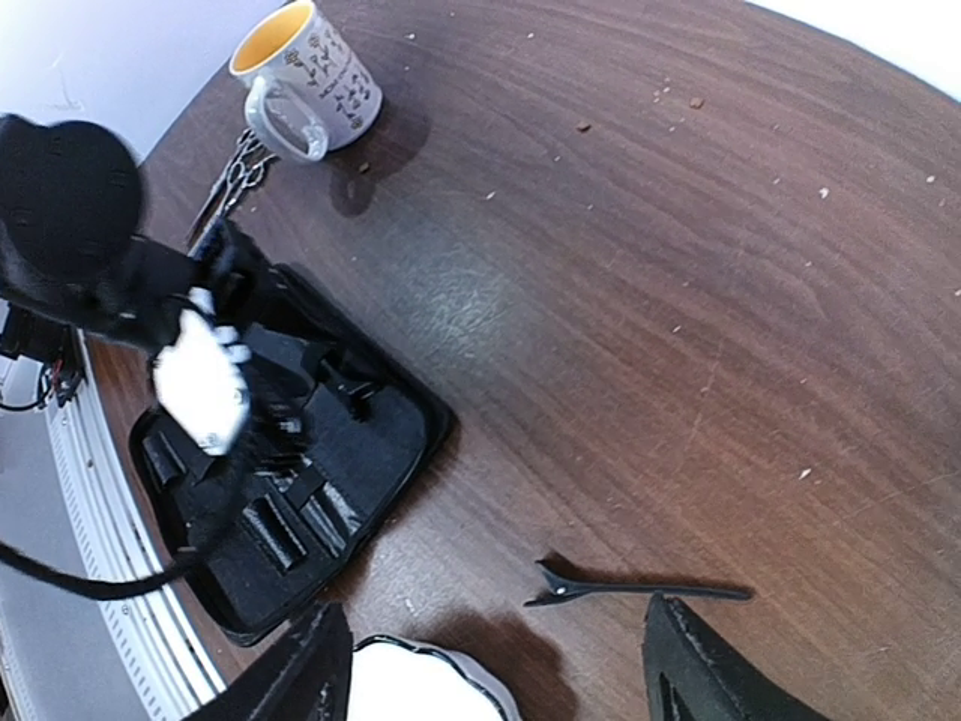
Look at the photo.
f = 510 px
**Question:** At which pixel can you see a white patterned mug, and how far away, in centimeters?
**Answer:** x=308, y=72, 33.8 cm

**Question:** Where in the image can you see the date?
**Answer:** This image doesn't seem to have a date in it.

